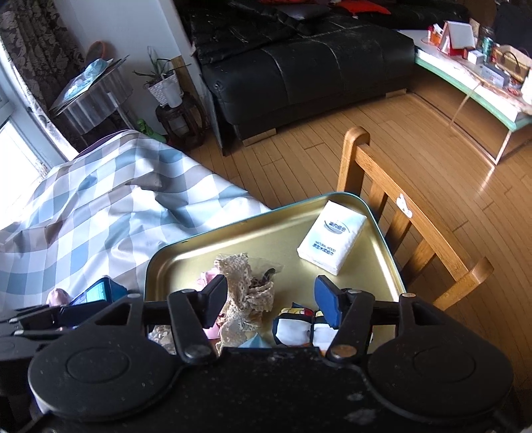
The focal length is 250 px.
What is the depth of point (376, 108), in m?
1.051
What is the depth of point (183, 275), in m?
0.320
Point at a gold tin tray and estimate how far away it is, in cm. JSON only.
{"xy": [272, 235], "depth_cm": 32.0}
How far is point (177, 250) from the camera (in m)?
0.329
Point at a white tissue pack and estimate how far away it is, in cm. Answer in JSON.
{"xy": [326, 245], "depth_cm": 26.4}
